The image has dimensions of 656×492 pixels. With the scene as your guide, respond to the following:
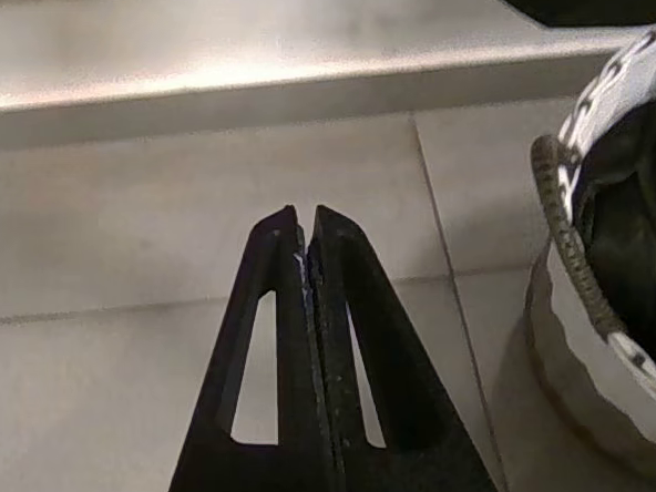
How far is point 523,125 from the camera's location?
0.934 m

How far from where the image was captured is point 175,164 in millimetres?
877

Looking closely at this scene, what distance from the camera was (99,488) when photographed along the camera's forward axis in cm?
67.5

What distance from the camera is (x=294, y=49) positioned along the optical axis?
827 mm

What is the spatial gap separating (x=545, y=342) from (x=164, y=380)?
1.213ft

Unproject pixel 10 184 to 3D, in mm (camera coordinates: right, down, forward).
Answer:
(-388, -76, 847)

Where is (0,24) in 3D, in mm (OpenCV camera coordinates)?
(-340, -231, 721)

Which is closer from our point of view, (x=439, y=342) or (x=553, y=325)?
(x=553, y=325)

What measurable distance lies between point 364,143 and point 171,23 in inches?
10.98

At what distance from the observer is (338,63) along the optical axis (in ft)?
2.812

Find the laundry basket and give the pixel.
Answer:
(577, 386)

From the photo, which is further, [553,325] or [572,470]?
[572,470]

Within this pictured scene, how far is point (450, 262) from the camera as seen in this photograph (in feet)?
2.706

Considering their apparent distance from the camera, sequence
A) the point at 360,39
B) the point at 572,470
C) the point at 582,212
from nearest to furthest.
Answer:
the point at 582,212, the point at 572,470, the point at 360,39

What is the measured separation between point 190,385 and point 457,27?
49.5 centimetres

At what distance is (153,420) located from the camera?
2.335 ft

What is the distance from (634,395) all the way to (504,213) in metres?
0.425

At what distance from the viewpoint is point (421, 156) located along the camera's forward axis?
902 millimetres
